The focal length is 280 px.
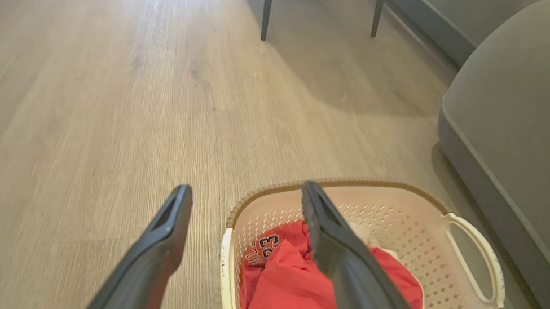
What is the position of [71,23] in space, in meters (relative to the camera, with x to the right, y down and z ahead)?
(-0.668, -0.434, 0.842)

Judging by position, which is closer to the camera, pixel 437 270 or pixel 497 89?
pixel 437 270

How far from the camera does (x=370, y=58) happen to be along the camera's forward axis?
0.870 meters

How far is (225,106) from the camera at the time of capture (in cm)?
67.8

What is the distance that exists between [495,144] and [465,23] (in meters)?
0.513

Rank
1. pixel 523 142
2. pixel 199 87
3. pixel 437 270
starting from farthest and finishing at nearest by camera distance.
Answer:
pixel 199 87, pixel 523 142, pixel 437 270

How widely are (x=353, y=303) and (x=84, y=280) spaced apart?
0.486 m

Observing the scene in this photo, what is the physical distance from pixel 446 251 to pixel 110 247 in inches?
19.66

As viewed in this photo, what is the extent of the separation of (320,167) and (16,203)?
59.6cm

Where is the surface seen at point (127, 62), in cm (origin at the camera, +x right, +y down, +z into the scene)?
(-41.9, -26.1, 74.6)

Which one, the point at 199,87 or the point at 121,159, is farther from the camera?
the point at 199,87

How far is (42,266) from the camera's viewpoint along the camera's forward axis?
1.333 ft

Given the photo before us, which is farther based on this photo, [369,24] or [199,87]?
[369,24]

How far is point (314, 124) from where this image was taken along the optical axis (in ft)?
2.192

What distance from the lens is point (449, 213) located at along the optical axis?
35.9cm

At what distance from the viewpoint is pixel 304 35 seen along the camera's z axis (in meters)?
0.925

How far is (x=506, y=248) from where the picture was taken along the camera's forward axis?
45.8 centimetres

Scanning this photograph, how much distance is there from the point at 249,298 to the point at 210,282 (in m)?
0.076

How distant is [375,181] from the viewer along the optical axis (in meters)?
0.397

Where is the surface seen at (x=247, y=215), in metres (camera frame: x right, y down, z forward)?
(-0.038, 0.082, 0.374)

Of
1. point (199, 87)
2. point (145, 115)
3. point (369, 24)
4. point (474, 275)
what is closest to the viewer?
point (474, 275)

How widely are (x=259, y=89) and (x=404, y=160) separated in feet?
1.276

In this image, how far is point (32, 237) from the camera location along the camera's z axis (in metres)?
0.434
